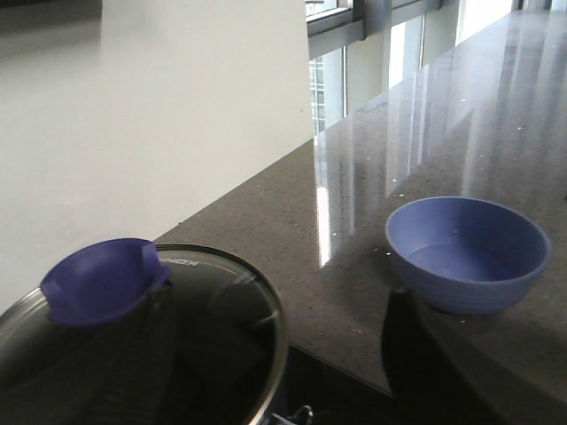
The estimated distance from the blue knob located at (102, 280) to the lighter blue bowl located at (469, 253) is 0.399 metres.
Relative to the camera, the blue knob located at (102, 280) sits at a depth of 0.235 metres.
Taking depth into account, the surface at (206, 348) and the surface at (367, 227) are 0.347 metres apart.
Of the lighter blue bowl located at (469, 253) and the surface at (480, 411), the one with the larger depth is the lighter blue bowl located at (469, 253).
The surface at (194, 297) is at a depth of 0.295 metres.
Comparing the surface at (206, 348) and the surface at (119, 138), the smaller distance from the camera belongs to the surface at (206, 348).
Out of the surface at (272, 333) and the surface at (464, 374), the one further from the camera is the surface at (272, 333).
